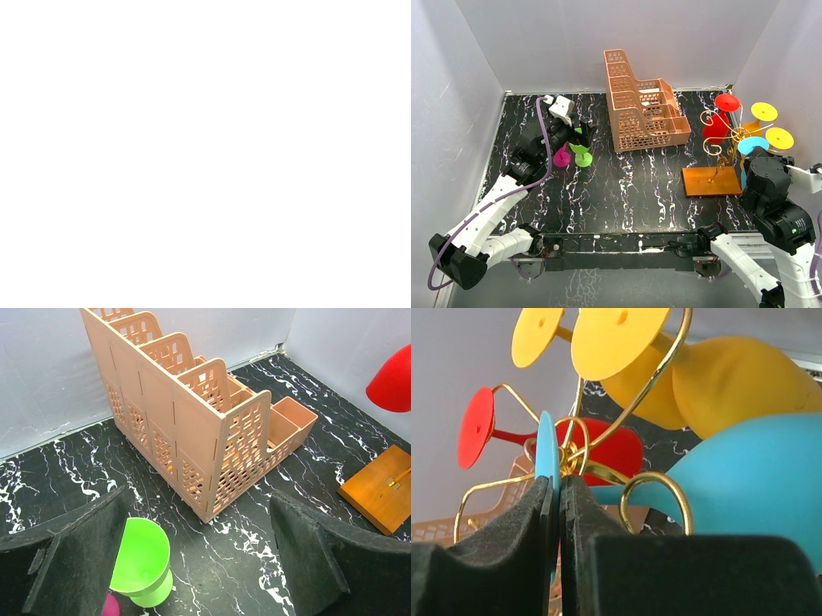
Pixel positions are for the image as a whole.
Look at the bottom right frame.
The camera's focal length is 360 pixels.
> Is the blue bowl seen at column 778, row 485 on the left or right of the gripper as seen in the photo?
right
